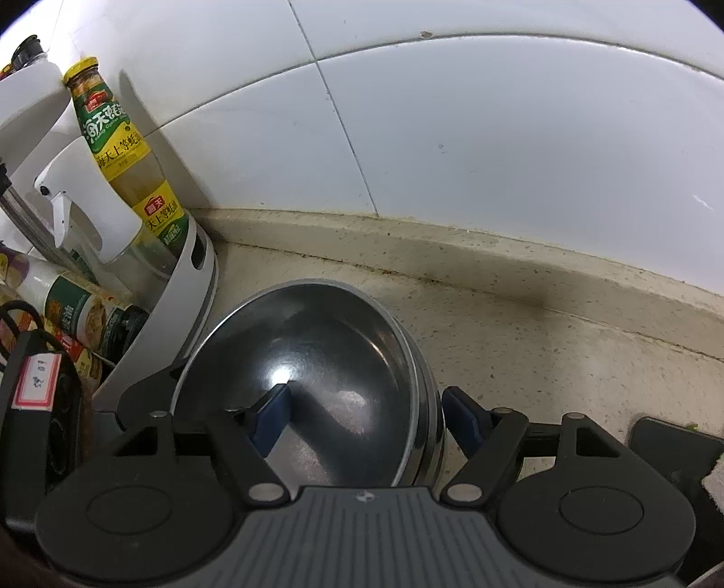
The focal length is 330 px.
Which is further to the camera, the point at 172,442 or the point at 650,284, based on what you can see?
the point at 650,284

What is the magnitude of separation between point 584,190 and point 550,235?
41 millimetres

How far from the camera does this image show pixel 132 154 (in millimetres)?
240

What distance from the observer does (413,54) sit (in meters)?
0.131

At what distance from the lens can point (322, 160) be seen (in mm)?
229

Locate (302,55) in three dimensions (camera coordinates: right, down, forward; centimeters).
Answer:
(-3.7, -15.4, 15.7)

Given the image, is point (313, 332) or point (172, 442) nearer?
point (172, 442)

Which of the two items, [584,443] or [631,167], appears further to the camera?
[631,167]

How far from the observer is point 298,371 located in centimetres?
15.7

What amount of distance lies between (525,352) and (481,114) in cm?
14.2

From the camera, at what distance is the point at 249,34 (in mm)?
153

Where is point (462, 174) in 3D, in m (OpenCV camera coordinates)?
(0.059, -0.081, 0.181)

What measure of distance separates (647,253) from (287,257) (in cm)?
30.5

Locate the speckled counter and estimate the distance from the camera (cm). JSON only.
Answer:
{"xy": [565, 362], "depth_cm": 18.0}

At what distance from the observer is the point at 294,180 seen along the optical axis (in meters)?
0.263

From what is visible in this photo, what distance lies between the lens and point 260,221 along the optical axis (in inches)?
12.41

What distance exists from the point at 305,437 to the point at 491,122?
180 millimetres

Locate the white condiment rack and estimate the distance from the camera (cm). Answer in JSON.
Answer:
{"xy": [190, 298], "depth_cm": 28.7}

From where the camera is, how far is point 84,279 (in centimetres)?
25.0
